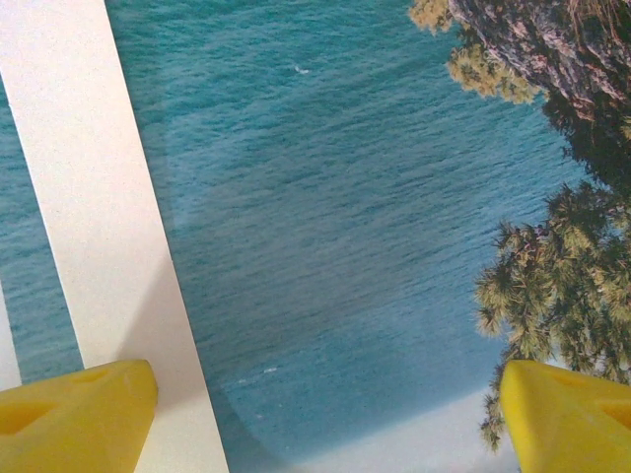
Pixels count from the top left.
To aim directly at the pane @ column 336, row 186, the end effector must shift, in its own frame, up.
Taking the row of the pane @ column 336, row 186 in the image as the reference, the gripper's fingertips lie below it.
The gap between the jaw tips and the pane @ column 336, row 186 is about 55 millimeters.
